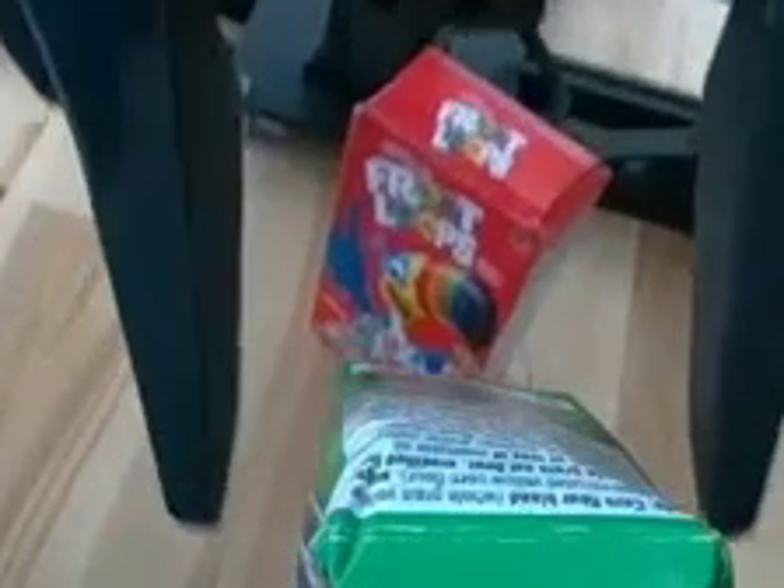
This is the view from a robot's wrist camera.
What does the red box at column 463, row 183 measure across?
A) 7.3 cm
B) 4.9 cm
A

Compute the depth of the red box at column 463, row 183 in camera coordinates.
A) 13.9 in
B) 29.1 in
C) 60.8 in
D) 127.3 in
A

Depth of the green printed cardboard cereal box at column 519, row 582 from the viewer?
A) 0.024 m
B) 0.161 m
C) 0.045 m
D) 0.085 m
D

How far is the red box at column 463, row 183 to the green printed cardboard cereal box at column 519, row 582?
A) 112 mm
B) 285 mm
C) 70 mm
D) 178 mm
B

